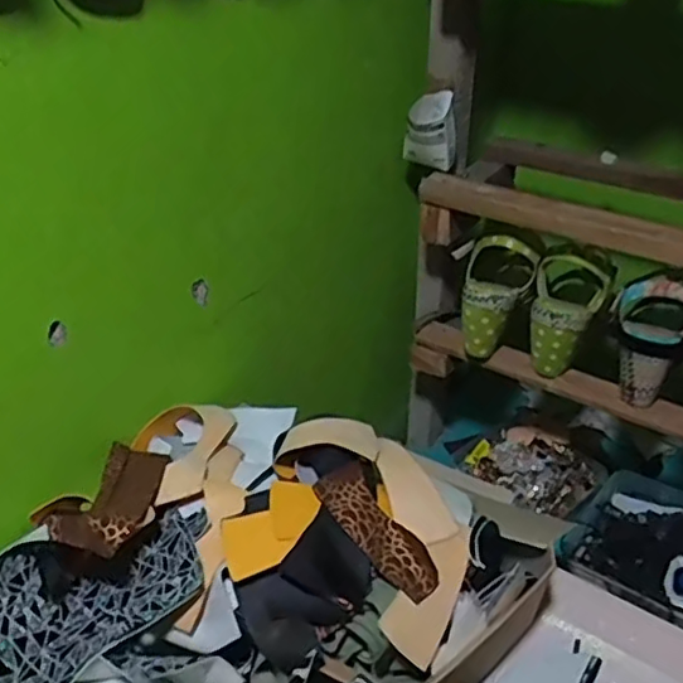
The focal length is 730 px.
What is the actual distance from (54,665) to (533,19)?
0.986m

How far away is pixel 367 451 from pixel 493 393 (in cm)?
64.6

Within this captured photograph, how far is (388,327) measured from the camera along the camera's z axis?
3.325 feet

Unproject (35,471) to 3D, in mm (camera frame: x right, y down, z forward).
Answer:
(-248, 106, 588)

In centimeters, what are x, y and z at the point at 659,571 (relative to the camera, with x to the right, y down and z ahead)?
(36.5, 26.4, 83.9)

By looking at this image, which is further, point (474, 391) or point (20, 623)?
point (474, 391)

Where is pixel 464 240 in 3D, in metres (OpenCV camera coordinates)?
(0.143, -0.118, 0.852)

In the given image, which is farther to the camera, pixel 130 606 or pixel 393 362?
pixel 393 362

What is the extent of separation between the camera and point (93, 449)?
63.3 cm

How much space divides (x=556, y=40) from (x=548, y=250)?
1.286 feet

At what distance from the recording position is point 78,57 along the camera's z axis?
1.627ft

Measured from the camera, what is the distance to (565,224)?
0.752 meters

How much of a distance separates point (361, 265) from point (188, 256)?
0.332 m

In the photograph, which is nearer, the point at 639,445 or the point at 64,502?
the point at 64,502

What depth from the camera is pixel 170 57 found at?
0.572 metres

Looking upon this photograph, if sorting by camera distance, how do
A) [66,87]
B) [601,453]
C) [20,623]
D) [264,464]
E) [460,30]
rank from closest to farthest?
[66,87]
[20,623]
[264,464]
[460,30]
[601,453]

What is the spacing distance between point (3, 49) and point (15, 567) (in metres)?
0.380

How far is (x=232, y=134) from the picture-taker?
26.36 inches

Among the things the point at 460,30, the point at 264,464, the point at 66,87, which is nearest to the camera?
the point at 66,87

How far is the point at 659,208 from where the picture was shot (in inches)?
34.68

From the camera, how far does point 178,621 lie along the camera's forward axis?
56.8 cm

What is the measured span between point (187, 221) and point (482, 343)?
382 millimetres

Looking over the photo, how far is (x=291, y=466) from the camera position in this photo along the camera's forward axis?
2.083 feet
